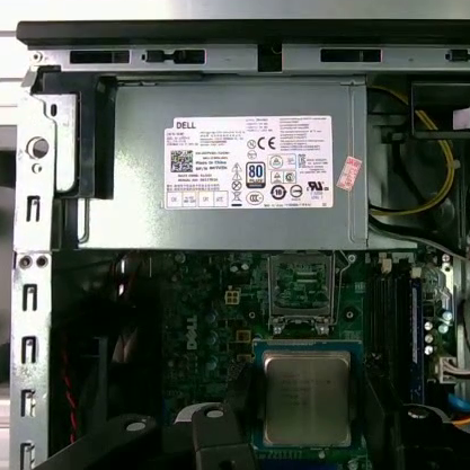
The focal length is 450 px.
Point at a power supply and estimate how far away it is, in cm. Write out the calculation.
Position in the image: (227, 166)
Opposite edges: (114, 163), (364, 163)
Size in the image = 364 − 114 = 250 px
Actual size ≈ 11.6 cm
Depth = focal length × actual size / size in the image = 450 × 11.6 / 250 = 20.9 cm
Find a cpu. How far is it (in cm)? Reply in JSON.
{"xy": [306, 395], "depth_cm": 15.0}
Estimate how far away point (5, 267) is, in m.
0.355
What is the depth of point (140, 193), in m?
0.205
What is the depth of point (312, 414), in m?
0.149
